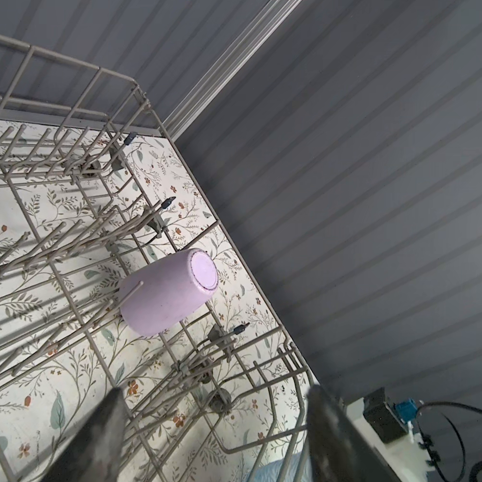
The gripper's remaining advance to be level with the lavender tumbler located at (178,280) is 0.22 meters.
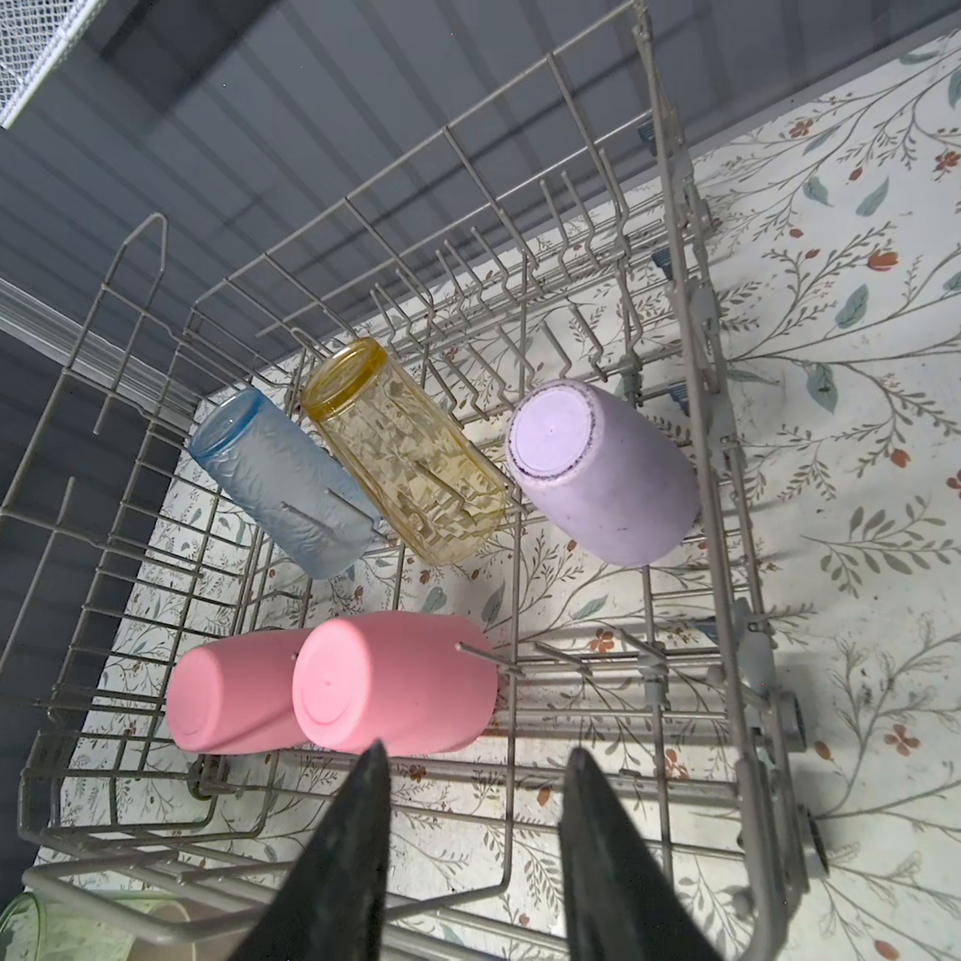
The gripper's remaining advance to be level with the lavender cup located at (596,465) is 0.15 meters.
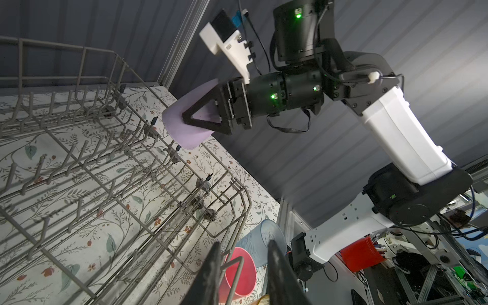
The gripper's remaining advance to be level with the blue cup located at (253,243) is 0.20 meters.
